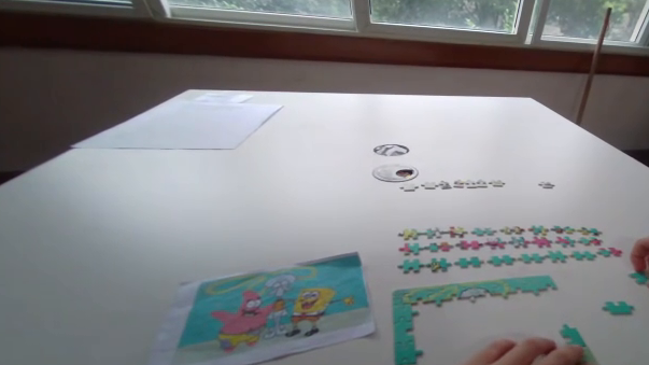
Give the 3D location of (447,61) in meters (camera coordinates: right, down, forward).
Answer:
(0.524, -0.732, 1.435)

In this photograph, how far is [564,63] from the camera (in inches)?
52.49

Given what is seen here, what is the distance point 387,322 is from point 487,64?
158.4cm

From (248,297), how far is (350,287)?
3.24 inches

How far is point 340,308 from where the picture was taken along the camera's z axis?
293mm

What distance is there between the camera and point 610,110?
4.717ft

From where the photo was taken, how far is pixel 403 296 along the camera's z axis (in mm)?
287

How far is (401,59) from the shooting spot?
1.465 m

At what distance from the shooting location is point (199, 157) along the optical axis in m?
1.341

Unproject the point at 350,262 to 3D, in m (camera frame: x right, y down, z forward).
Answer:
(0.025, 0.104, 0.342)

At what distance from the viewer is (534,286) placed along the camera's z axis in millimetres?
258

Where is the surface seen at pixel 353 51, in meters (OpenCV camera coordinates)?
(0.124, -0.717, 1.473)

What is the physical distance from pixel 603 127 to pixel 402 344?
203.5 cm

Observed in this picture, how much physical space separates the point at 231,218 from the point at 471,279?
1207 mm

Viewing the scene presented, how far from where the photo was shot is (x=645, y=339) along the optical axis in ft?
0.599

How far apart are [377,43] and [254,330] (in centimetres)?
149.1

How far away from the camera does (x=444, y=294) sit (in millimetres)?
276
